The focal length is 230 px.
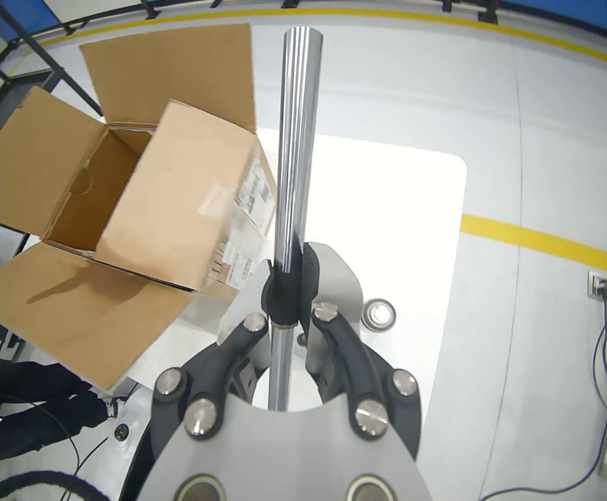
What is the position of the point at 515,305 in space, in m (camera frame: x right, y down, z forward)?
(0.888, 0.209, 0.874)

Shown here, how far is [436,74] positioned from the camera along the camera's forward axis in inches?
52.69

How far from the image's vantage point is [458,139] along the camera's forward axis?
1171 mm

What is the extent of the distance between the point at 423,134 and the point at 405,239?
44.59 inches

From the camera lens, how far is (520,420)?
2.436 feet

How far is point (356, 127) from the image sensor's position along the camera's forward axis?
128.6cm

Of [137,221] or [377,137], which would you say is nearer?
[137,221]

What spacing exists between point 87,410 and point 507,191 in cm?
208.3

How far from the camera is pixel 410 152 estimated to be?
18.07 inches

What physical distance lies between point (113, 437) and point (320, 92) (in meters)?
1.893

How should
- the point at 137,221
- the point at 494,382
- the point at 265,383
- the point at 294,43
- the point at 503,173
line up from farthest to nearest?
the point at 503,173
the point at 494,382
the point at 265,383
the point at 137,221
the point at 294,43

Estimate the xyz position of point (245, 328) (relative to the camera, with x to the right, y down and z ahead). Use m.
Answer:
(-0.018, 0.028, 0.083)

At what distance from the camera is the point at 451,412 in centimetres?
78.7

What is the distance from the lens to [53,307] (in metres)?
0.247

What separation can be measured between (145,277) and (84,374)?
10.9cm

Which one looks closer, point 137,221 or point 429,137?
point 137,221

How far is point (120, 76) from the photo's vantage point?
13.50 inches

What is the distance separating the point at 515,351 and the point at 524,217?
610 millimetres

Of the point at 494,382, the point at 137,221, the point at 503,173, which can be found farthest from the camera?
the point at 503,173

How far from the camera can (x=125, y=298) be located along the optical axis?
0.258 m

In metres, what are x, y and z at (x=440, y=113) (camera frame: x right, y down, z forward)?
(0.834, -0.800, 1.239)

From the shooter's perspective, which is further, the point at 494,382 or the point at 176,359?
the point at 494,382

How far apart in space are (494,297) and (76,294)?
1.250 m
